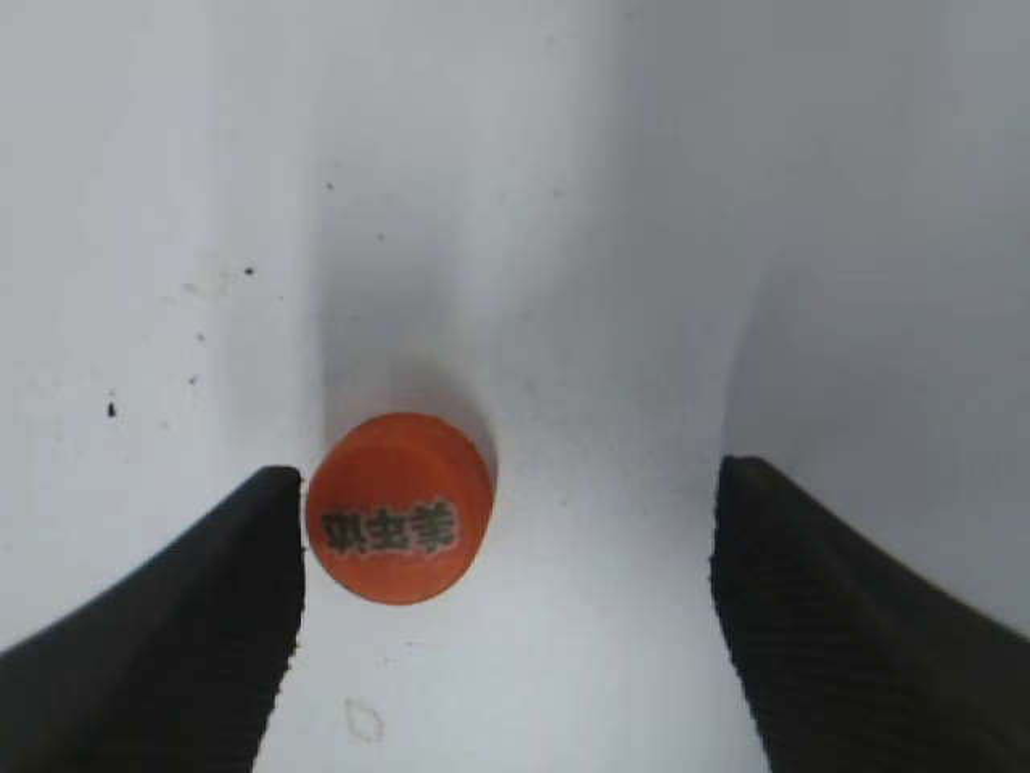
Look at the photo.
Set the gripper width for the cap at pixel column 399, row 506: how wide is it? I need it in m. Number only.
0.028
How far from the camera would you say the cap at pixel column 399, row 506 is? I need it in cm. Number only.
12.2
